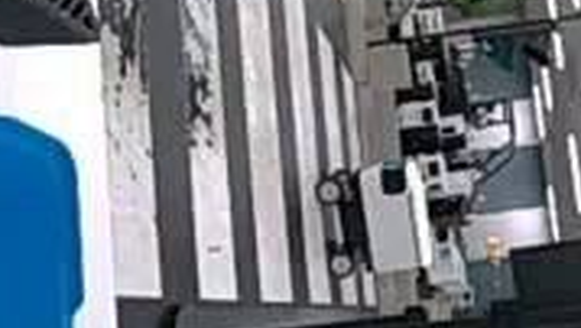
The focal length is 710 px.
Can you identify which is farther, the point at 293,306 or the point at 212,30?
the point at 293,306

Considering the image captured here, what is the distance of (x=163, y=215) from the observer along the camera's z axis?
2565mm

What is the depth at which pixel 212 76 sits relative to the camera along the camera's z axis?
3.265m

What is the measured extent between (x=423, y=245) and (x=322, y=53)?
1.822 m

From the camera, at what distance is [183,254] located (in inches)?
105.20

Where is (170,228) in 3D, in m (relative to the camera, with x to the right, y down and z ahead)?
(-0.431, 0.241, 2.605)

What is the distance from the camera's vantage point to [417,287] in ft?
25.048

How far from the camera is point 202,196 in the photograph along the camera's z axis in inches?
115.90

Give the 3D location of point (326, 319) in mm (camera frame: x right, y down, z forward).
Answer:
(240, 1037, 4612)

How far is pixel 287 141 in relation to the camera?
4.296 meters

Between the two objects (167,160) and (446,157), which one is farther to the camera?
(446,157)

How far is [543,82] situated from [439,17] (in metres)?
1.373

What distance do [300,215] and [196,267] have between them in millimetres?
1692

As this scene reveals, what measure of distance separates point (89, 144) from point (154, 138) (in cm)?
189.7

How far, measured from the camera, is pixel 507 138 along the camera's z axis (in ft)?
26.658

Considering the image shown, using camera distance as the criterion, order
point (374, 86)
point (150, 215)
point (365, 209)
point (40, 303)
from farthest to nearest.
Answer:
point (374, 86), point (365, 209), point (150, 215), point (40, 303)

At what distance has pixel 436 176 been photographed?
317.76 inches

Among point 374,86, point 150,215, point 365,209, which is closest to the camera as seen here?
point 150,215

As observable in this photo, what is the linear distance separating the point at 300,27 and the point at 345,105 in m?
1.461

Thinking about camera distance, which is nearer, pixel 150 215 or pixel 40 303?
pixel 40 303

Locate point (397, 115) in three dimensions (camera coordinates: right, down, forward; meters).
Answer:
(1.265, -0.561, 8.284)

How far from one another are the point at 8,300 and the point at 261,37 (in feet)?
12.045

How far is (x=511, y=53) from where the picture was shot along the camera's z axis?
773.1cm
